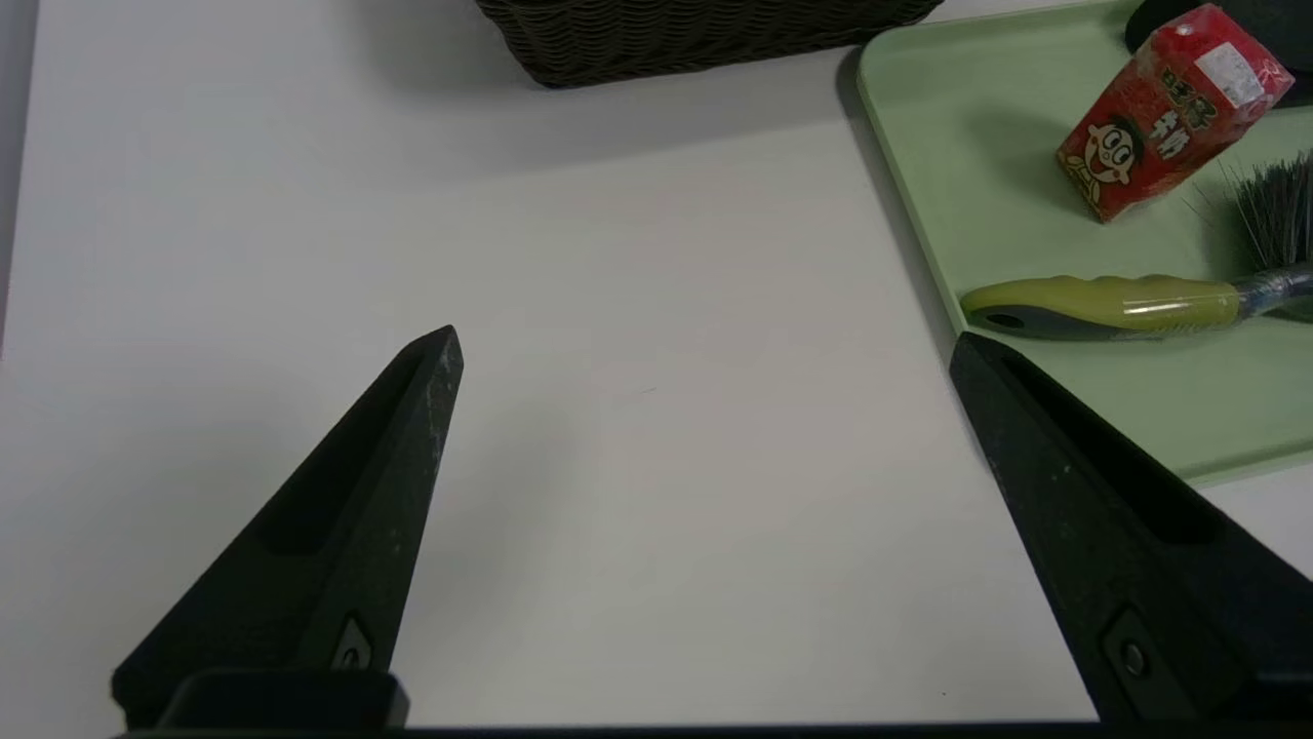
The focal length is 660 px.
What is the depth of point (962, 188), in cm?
34.2
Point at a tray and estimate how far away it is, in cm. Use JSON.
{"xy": [982, 85], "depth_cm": 36.7}
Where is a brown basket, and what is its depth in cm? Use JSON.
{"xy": [586, 42], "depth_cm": 31.7}
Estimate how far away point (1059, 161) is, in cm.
35.0
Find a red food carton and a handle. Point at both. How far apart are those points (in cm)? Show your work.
Red food carton: pixel (1201, 83), depth ≈ 26.4 cm
Handle: pixel (1064, 306), depth ≈ 28.9 cm
Difference across the image ≈ 9.6 cm
Depth difference = 28.9 - 26.4 = 2.5 cm
Straight-line distance = √(difference across the image² + depth difference²) = √(9.6² + 2.5²) = 9.9 cm
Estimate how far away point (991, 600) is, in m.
0.272
